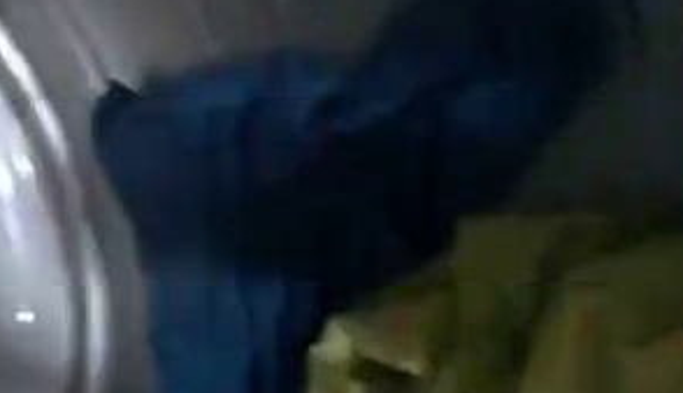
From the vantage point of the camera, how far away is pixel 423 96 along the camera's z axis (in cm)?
30.7

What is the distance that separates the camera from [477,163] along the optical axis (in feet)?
1.034

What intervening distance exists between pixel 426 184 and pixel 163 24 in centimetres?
12.4

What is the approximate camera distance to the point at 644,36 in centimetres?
31.9

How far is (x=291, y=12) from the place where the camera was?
0.308m

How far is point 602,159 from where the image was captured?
318 millimetres

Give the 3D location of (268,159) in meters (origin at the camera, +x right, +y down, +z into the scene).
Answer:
(-0.030, -0.015, 0.306)

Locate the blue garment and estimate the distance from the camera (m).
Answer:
[305, 210], 0.307 m

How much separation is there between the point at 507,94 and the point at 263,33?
0.322 feet

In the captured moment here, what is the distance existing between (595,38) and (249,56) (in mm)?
136

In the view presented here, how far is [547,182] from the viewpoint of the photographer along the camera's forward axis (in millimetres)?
317

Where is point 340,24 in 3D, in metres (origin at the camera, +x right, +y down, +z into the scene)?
(-0.002, -0.069, 0.312)

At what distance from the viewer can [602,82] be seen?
1.042 ft

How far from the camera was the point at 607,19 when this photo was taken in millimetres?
317
